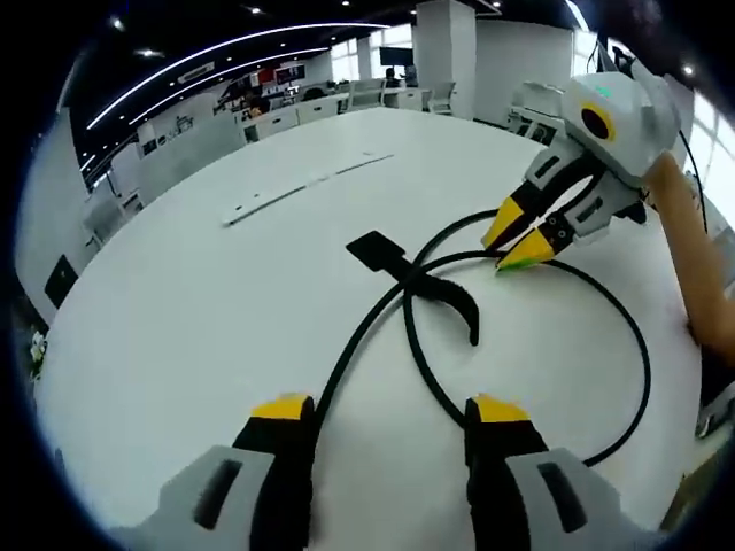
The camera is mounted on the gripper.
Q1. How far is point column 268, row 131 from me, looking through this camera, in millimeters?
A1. Point column 268, row 131 sits about 1673 mm away.

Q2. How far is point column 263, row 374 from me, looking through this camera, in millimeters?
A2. Point column 263, row 374 sits about 139 mm away.

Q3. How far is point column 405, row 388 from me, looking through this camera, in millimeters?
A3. Point column 405, row 388 sits about 130 mm away.

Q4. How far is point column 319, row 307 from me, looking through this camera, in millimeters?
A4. Point column 319, row 307 sits about 173 mm away.

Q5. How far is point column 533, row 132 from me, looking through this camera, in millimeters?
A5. Point column 533, row 132 sits about 1429 mm away.

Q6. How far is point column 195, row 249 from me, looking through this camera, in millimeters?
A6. Point column 195, row 249 sits about 244 mm away.

